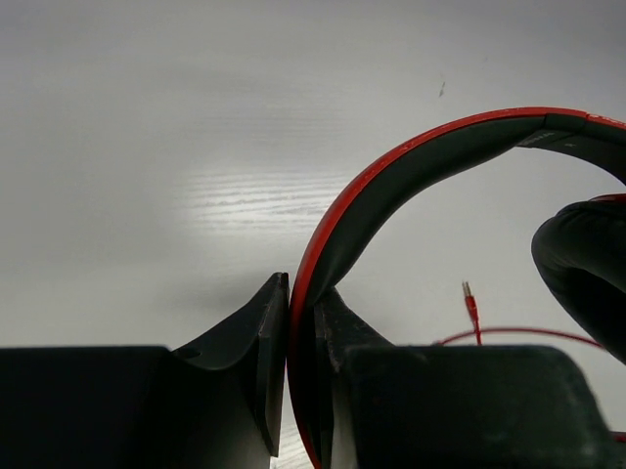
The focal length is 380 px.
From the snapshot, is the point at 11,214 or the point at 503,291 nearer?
the point at 11,214

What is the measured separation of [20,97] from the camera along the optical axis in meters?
0.257

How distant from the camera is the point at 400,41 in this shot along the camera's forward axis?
382mm

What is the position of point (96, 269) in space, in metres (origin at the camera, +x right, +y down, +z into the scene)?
(-0.151, 0.020, 0.261)

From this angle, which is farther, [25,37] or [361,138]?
[361,138]

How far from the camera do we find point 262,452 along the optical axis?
0.082 meters

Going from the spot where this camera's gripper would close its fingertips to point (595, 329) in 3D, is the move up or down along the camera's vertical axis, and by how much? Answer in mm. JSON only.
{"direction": "down", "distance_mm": 20}

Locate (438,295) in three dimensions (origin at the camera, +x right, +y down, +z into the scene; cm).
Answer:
(11.6, 5.2, 36.1)

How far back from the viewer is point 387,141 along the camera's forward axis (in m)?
0.361

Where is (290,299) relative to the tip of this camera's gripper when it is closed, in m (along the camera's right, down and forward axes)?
(-0.002, 0.002, -0.033)

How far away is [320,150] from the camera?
0.334m

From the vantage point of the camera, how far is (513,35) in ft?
1.458

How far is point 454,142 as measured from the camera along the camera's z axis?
12.1 centimetres

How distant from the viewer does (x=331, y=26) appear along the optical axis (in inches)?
13.94

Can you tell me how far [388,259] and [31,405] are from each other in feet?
1.073

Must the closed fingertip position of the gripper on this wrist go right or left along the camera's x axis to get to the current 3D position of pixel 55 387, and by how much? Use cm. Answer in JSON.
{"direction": "left", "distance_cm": 1.6}

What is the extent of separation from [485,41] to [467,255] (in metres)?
0.247

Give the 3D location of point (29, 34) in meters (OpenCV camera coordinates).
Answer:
(-0.198, -0.143, 0.263)

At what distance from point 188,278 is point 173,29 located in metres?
0.197

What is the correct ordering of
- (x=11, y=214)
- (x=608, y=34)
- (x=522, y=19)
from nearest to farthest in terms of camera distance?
(x=11, y=214), (x=522, y=19), (x=608, y=34)

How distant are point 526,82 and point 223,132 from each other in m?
0.362

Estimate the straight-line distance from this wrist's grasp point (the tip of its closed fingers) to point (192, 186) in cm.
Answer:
17.6

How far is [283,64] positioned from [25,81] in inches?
7.47

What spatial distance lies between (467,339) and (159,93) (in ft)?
1.131

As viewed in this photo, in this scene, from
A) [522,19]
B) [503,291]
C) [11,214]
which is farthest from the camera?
[522,19]

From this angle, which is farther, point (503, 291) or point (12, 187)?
point (503, 291)

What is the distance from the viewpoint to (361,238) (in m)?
0.119
